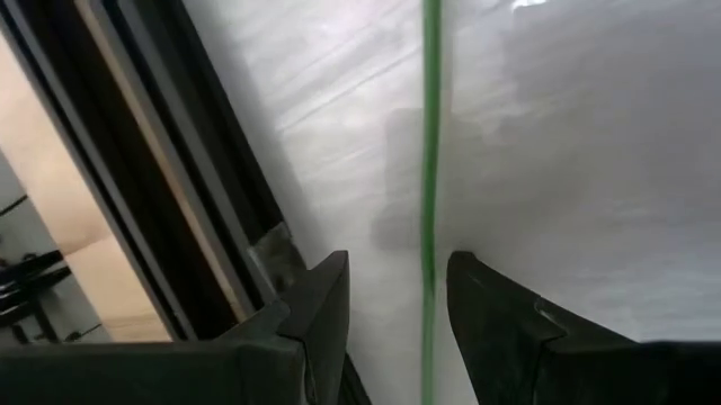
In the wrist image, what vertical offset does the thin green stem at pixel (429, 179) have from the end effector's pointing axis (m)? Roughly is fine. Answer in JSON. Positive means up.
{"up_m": 0.03}
